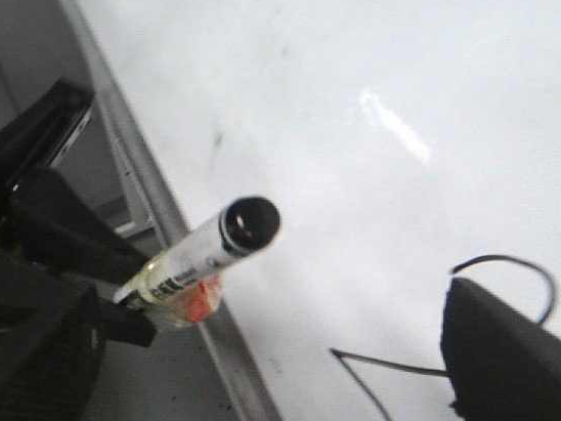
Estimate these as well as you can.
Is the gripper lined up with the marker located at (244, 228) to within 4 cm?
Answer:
yes
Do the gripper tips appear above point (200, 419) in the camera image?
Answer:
yes
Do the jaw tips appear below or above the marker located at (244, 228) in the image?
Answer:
below
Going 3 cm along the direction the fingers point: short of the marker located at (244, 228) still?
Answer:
no
